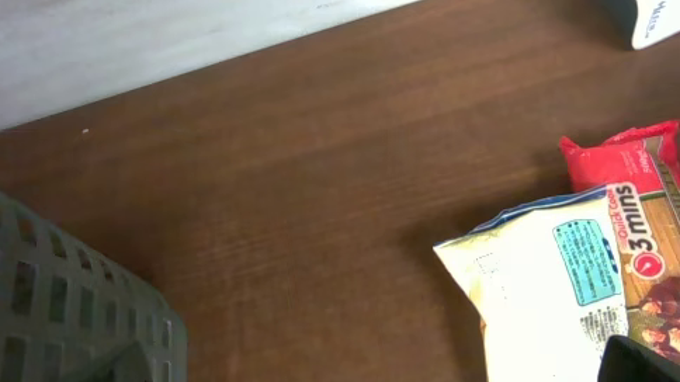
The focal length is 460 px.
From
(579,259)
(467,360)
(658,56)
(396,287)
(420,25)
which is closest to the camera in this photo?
(579,259)

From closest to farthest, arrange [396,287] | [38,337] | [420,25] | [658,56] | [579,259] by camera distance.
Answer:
[38,337], [579,259], [396,287], [658,56], [420,25]

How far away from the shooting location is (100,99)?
22.17 inches

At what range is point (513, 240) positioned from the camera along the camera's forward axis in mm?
328

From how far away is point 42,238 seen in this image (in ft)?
0.84

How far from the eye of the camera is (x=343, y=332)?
1.233ft

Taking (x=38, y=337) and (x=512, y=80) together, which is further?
(x=512, y=80)

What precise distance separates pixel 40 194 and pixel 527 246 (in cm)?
50.5

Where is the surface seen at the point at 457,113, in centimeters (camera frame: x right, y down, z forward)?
(11.4, -7.5, 43.6)

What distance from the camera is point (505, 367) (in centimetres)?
30.9

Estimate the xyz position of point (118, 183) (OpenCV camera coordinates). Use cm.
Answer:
(-23.3, -0.8, 50.2)

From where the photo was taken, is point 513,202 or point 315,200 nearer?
point 513,202

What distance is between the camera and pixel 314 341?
0.38 meters

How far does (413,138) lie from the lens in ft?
1.43

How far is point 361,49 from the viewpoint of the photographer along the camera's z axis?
1.634ft

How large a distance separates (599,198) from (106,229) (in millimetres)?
459

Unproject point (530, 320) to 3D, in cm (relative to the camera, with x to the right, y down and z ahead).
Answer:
(13.4, 9.1, 30.8)

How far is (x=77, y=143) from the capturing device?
0.54 metres

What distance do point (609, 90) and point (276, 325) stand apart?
36.9 cm

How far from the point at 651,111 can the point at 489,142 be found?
0.14 metres

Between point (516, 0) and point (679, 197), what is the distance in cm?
26.9

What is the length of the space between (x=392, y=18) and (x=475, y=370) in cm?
37.0

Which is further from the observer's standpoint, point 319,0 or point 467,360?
point 319,0
